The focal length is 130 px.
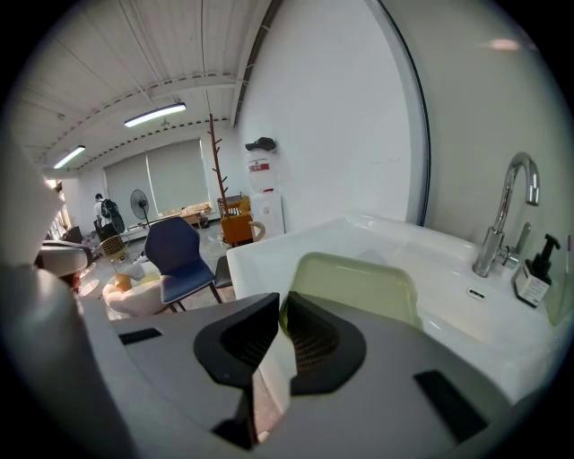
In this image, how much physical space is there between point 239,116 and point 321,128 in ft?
10.840

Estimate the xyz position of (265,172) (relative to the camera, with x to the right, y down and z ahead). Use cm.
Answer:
(-20.4, -51.7, 122.9)

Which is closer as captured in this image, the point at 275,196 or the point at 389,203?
the point at 389,203

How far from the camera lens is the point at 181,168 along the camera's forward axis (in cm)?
317.2

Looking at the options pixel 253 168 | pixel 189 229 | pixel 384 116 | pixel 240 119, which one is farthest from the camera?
pixel 240 119

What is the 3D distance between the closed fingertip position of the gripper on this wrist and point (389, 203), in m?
0.495

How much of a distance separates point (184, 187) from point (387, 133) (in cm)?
460.1

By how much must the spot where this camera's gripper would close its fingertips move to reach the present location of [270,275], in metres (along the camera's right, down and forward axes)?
(-0.029, 0.056, 0.185)

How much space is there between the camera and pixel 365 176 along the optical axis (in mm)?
469

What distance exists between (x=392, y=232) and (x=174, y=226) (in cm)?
138.2

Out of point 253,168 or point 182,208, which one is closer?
point 253,168

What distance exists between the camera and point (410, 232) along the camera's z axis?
344mm

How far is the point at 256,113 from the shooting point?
148.3 centimetres

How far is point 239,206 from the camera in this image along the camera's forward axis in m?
3.032

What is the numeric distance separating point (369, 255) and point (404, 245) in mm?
126

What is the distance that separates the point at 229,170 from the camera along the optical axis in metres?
3.713

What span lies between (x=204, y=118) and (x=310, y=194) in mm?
4096

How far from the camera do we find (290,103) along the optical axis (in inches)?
31.01

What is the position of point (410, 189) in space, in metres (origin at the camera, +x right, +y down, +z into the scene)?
(0.393, -0.118, 0.333)

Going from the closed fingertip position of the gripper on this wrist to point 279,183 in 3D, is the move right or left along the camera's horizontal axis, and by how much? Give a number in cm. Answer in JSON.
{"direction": "left", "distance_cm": 6.3}

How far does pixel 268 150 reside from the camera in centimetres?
114.1

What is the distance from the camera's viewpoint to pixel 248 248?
1.276ft

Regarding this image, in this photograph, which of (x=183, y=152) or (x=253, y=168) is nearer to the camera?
(x=253, y=168)

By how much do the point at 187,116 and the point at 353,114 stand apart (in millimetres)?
4118

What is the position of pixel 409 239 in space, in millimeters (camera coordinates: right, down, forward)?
(386, 41, 338)

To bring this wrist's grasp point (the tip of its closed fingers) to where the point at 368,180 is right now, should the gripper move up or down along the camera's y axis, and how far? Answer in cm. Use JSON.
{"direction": "up", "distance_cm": 23.3}

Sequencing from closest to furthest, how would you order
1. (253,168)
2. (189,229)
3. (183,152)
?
(189,229), (253,168), (183,152)
